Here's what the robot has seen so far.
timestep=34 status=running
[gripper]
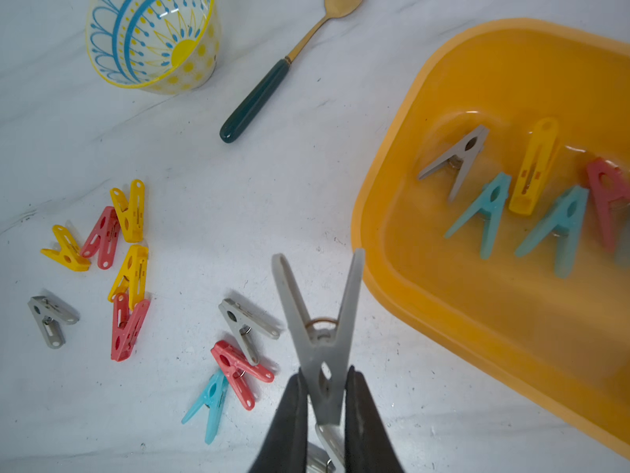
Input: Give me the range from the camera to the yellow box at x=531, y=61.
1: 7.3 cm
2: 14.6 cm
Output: 2
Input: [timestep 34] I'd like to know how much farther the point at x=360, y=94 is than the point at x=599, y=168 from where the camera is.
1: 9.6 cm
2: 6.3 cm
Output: 2
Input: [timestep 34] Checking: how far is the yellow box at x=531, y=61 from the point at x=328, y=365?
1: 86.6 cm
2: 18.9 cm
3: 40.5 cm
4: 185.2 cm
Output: 2
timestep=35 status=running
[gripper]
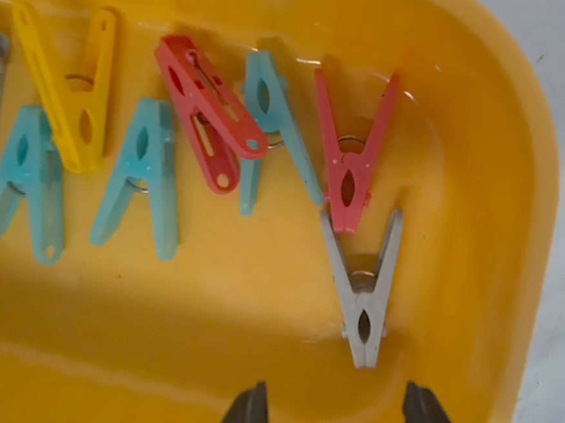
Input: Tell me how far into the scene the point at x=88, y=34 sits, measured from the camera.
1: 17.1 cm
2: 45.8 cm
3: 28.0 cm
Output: 1
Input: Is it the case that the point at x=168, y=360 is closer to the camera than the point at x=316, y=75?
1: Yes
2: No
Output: 2
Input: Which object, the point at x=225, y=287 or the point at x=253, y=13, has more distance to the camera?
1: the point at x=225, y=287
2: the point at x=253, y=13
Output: 1
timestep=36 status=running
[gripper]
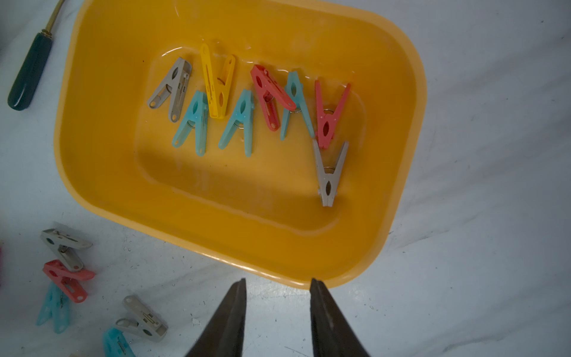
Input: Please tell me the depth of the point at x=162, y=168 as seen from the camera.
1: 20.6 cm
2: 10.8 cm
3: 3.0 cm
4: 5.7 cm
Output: 1
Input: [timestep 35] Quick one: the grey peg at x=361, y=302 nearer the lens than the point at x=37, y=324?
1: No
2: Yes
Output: 2
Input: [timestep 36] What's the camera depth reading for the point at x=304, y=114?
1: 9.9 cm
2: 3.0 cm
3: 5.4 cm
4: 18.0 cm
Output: 4
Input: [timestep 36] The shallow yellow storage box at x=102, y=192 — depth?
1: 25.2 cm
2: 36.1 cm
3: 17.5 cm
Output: 3
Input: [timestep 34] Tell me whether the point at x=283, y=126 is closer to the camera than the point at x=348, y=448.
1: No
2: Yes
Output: 1
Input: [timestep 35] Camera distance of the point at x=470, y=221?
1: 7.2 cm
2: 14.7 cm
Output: 2
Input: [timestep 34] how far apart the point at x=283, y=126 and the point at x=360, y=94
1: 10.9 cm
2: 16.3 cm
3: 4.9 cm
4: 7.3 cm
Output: 4
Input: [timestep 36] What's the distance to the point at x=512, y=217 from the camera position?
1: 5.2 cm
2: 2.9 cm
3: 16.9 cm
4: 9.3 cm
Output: 3
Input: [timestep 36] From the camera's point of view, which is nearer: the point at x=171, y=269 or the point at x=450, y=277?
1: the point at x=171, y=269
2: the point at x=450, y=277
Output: 2
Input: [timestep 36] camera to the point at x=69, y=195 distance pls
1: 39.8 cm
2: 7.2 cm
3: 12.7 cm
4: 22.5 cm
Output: 4
